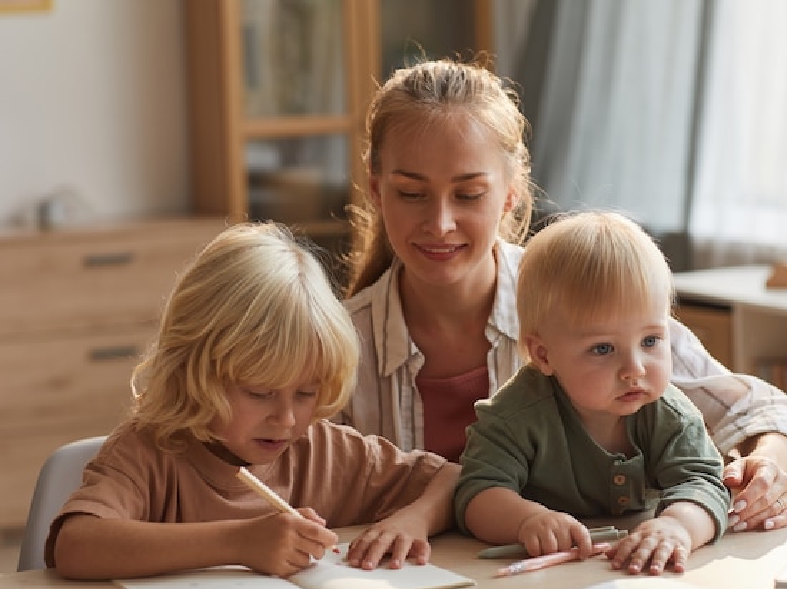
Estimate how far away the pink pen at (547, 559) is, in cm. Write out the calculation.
Edge pixels: (496, 572), (612, 546)
Real size across the view ≈ 10.6 cm
Apparent size = √((612 - 496)² + (572 - 546)²) = 119 px
Focal length ≈ 2400 px
Depth = focal length × real size / apparent size = 2400 × 10.6 / 119 = 213.8 cm
